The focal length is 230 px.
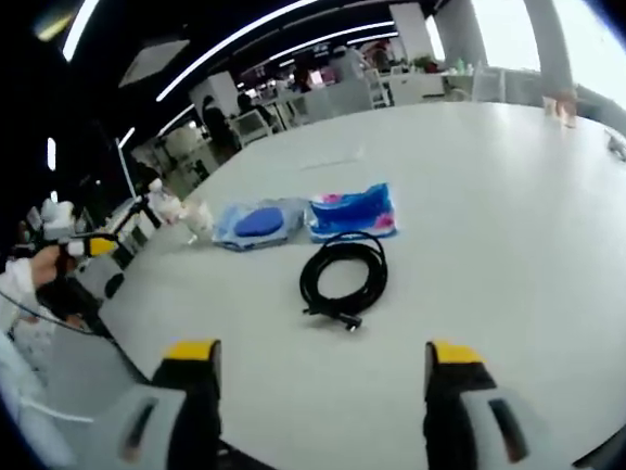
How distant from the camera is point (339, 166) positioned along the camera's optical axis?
20.62 inches

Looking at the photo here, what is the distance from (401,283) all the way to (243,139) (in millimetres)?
3174

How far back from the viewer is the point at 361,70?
2106mm

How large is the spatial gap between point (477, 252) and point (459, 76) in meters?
3.21

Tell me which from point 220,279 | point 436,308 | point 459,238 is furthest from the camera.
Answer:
point 220,279

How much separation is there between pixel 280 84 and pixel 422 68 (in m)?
2.27

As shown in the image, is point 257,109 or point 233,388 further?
point 257,109

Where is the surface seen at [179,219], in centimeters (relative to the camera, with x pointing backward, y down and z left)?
(-46.8, -3.8, 31.3)

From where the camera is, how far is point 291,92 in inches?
130.97

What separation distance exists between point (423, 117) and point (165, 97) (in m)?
6.26

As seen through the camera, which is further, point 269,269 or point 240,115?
point 240,115

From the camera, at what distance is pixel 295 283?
28.9 cm

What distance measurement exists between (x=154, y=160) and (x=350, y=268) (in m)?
6.23

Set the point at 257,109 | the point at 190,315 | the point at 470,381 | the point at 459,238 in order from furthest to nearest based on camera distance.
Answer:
the point at 257,109 → the point at 190,315 → the point at 459,238 → the point at 470,381

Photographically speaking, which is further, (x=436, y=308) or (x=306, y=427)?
(x=436, y=308)

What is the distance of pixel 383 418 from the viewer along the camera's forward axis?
0.13 meters

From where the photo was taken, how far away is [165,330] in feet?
0.99

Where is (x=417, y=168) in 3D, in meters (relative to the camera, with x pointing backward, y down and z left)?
(-0.403, -0.133, -0.204)

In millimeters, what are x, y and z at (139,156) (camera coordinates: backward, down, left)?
(-4287, -2034, 4425)

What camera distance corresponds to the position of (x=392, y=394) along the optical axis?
148 millimetres

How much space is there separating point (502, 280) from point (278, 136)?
1170 millimetres

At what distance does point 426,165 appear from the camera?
1.311 feet

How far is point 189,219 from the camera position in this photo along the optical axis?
0.45 meters
